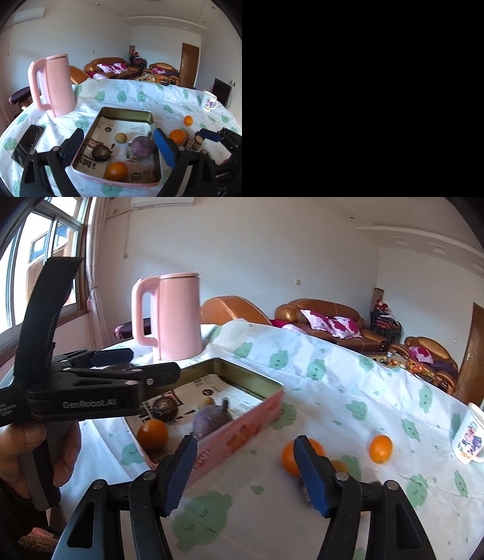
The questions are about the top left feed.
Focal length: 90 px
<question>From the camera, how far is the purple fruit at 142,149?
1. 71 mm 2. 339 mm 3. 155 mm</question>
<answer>3</answer>
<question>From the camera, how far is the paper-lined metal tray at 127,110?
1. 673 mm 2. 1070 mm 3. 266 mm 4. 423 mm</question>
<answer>3</answer>
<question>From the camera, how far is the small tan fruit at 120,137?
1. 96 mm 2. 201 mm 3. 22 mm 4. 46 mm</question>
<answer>2</answer>
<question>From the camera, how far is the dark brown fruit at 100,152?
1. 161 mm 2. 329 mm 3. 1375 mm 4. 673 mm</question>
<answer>1</answer>
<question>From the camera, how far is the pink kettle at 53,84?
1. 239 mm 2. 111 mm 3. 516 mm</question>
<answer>1</answer>
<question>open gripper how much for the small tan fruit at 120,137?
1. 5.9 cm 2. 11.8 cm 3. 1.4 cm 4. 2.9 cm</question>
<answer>4</answer>
